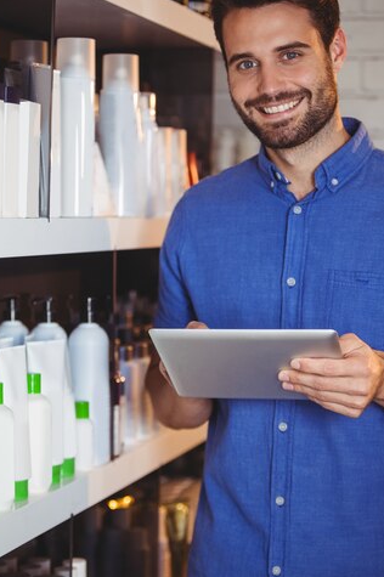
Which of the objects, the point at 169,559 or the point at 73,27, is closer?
the point at 73,27

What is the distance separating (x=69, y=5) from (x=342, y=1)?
1.14 meters

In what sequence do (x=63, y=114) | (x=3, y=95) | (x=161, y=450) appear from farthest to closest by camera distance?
(x=161, y=450)
(x=63, y=114)
(x=3, y=95)

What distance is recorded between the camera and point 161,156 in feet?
8.14

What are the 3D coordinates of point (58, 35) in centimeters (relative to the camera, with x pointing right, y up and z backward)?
(-29, 55, -233)

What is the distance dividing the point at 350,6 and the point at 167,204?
92 cm

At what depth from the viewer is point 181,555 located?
285 cm

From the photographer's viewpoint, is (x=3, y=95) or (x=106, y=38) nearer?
(x=3, y=95)

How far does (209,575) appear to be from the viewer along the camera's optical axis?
1.90 meters

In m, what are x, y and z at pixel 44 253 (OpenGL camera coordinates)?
(-0.26, 0.06, -1.87)

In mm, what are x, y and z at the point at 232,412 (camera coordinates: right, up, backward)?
(73, -221, -1900)

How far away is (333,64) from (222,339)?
0.67 meters

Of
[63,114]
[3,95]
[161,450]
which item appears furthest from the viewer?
[161,450]

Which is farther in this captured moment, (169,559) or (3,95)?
(169,559)

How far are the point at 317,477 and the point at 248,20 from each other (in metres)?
0.82

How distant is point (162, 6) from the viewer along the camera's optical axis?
236cm

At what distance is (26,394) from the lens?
5.88ft

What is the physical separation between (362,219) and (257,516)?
550 millimetres

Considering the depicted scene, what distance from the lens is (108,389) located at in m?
2.18

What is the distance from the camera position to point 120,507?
248 centimetres

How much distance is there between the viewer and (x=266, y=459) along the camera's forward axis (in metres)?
1.86

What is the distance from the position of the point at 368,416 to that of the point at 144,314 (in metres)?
0.96

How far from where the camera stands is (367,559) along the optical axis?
1.81 metres
